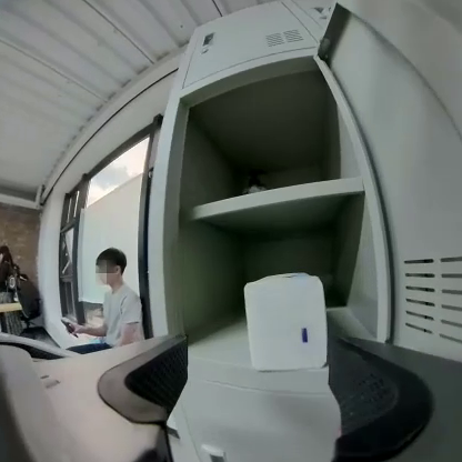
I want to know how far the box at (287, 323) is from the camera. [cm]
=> The box at (287, 323) sits about 15.1 centimeters away.
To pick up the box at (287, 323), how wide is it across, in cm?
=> Roughly 7.6 centimeters.
